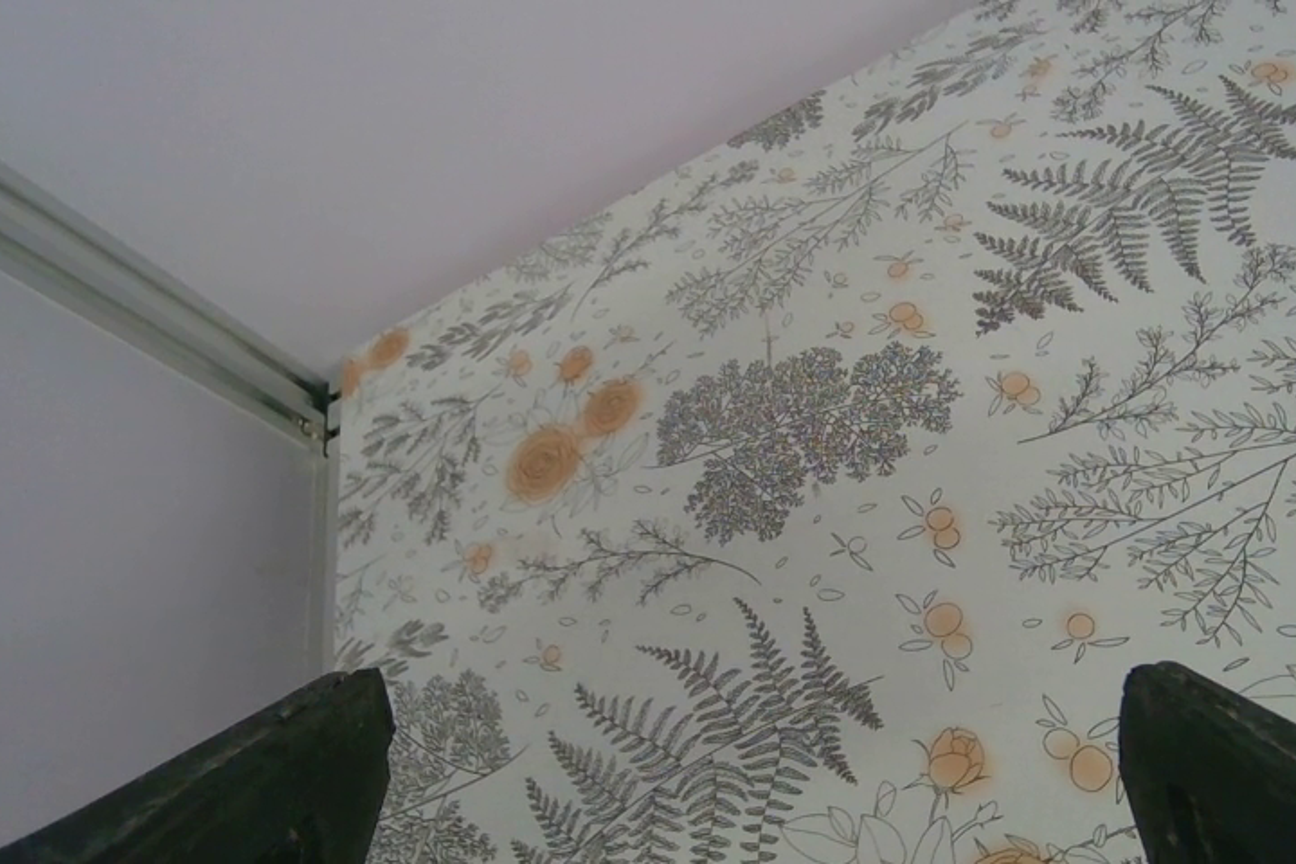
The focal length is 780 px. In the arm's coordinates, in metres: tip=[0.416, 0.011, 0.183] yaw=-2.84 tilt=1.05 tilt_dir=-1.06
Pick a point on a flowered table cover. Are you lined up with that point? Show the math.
Flowered table cover: pixel (972, 409)
Going straight down, the gripper lands at: (960, 841)
Gap right in the image: about 0.029 m
Gap up in the image: about 0.146 m
Image right, in the arm's axes = (cos(yaw), sin(yaw)) = (cos(-2.84), sin(-2.84)) = (-0.955, -0.297)
Image up, in the arm's axes = (-sin(yaw), cos(yaw)) = (0.297, -0.955)
Move = gap right * image right + gap up * image up = 0.029 * (-0.955, -0.297) + 0.146 * (0.297, -0.955) = (0.016, -0.148) m
Goal = tip + move = (0.416, 0.011) + (0.016, -0.148) = (0.432, -0.137) m
Length of the move = sqrt(0.016^2 + (-0.148)^2) = 0.149 m
Lined up (within 0.02 m)? 0.149 >= 0.02, so no
